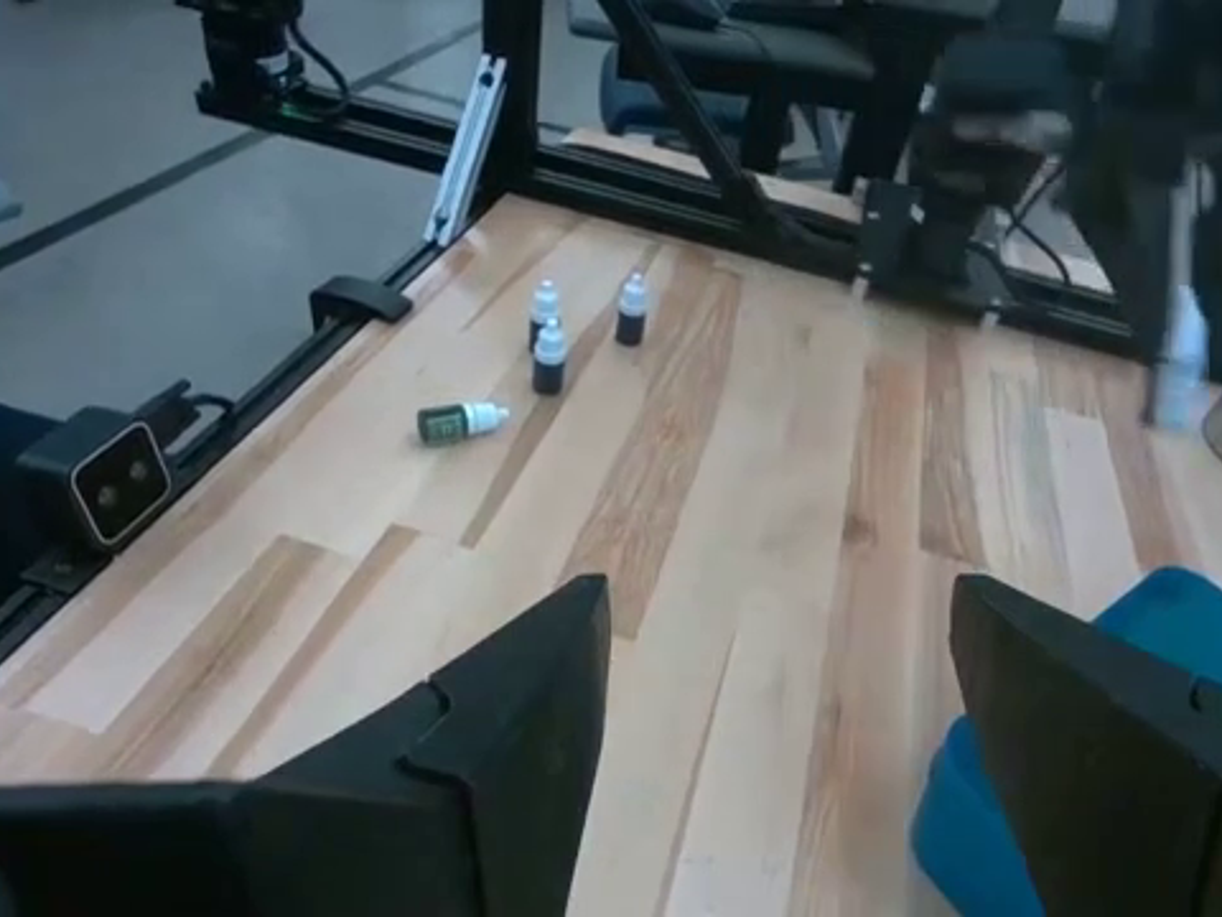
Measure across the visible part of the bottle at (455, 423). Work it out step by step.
True span ~ 4.7 cm
Endpoints: (418, 428), (504, 418)
Span in pixels = sqrt((504 - 418)**2 + (428 - 418)**2) = 87 px
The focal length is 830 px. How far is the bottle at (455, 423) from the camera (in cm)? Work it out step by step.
Depth = focal length * true span / span in pixels = 830 * 4.7 / 87 = 44.8 cm
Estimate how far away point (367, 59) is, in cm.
306.5
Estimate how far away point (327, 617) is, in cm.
36.3
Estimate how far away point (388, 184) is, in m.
2.440
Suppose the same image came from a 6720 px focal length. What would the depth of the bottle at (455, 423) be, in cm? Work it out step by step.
Depth = focal length * true span / span in pixels = 6720 * 4.7 / 87 = 363.0 cm
